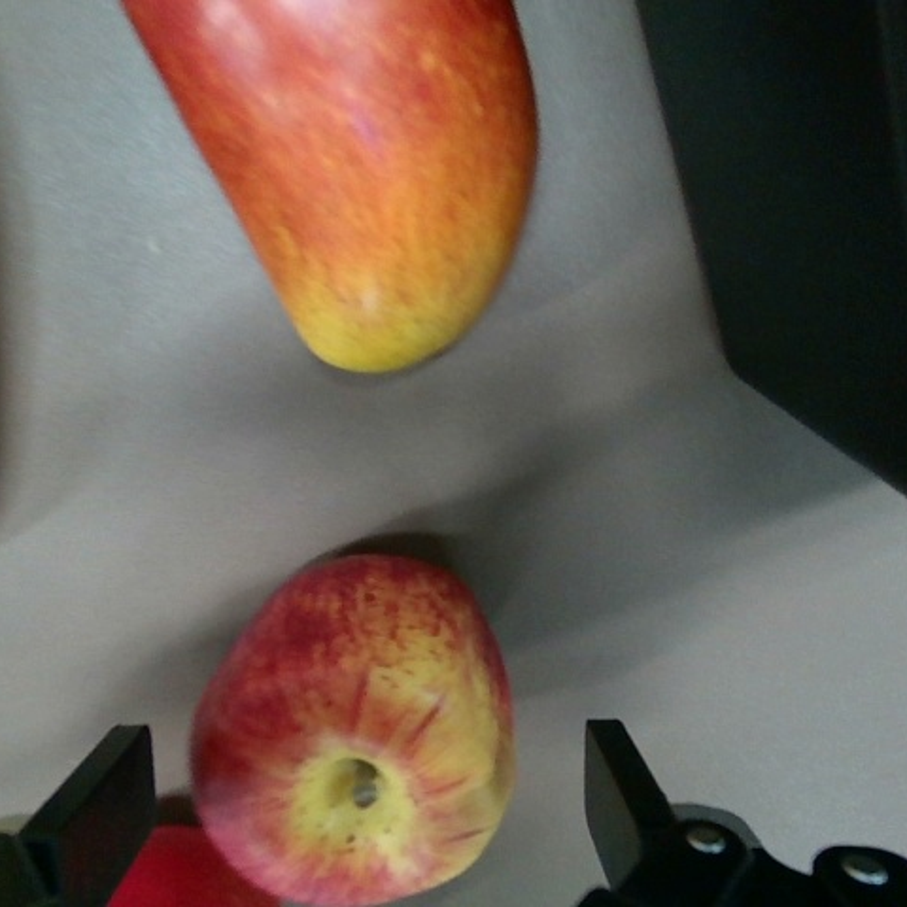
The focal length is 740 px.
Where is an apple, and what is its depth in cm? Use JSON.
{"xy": [354, 747], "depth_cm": 14.3}
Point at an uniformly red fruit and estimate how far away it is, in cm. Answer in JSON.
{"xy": [178, 879], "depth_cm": 18.5}
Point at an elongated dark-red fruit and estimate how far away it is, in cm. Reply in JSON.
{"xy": [359, 171], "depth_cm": 11.5}
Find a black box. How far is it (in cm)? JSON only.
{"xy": [868, 248], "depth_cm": 9.9}
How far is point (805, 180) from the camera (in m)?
0.109
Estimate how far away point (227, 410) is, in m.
0.179
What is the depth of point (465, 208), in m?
0.120
